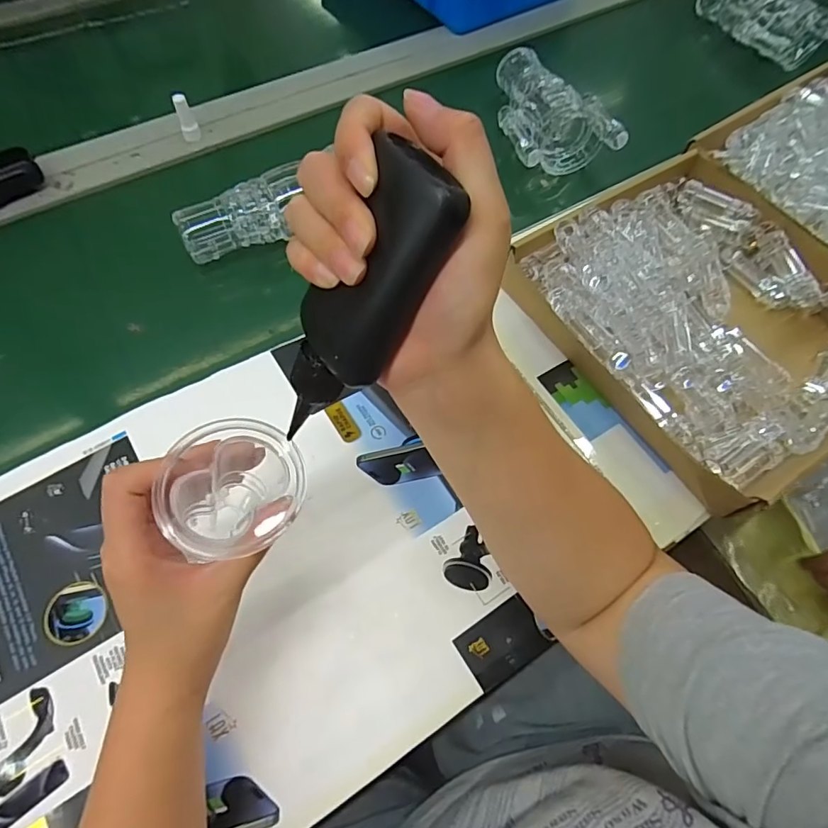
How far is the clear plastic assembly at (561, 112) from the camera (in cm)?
61.6
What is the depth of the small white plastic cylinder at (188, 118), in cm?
58.6
